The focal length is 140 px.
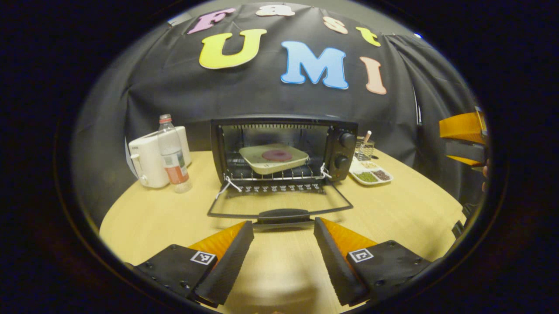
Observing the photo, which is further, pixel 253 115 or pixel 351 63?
pixel 351 63

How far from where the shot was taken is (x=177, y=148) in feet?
0.930

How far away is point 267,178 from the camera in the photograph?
36.4 cm

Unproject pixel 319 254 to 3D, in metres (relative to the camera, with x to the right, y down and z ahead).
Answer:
(0.066, 0.180, 0.175)

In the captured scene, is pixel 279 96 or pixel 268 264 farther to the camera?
pixel 279 96

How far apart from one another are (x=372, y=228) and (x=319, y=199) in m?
0.157

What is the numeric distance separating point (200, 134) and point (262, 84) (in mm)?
386

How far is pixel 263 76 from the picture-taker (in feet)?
1.717

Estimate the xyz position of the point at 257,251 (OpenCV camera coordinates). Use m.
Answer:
(-0.036, 0.175, 0.184)

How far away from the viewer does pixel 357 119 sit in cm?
64.6

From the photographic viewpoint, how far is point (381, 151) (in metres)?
0.682

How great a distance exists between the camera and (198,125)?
0.558 metres

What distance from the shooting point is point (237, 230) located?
0.116 m

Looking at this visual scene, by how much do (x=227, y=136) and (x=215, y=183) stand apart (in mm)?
168

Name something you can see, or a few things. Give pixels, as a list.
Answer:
- clear plastic bottle (173,155)
- black electric oven (284,148)
- wire holder (365,150)
- white appliance (151,161)

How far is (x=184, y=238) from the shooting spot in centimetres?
18.4

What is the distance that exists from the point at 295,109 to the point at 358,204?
51.2cm

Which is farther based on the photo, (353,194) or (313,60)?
(313,60)
